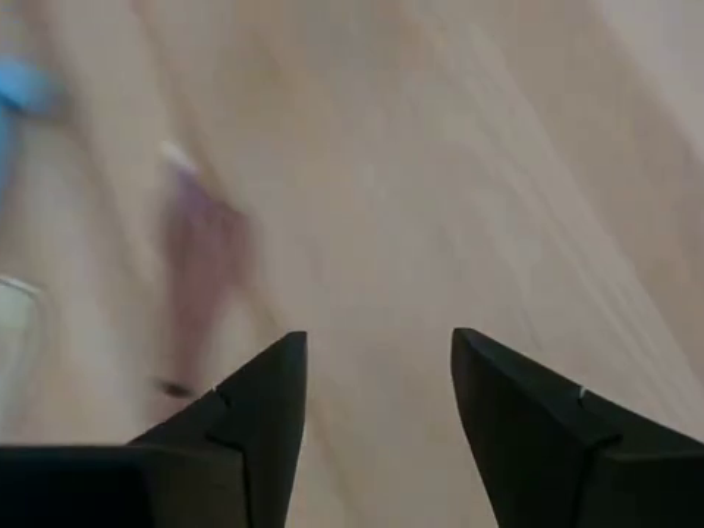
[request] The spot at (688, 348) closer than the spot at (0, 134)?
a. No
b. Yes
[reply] b
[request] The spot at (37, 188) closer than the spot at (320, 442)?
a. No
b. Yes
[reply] a
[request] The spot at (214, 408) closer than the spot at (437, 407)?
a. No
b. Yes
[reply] b
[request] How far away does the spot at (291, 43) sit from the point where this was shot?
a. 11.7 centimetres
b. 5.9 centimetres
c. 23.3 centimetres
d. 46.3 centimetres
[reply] c
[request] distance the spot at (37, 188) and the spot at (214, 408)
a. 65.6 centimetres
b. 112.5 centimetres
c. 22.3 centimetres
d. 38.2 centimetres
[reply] c
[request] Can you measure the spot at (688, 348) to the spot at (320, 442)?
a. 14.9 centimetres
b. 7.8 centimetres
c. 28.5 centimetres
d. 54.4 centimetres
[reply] a
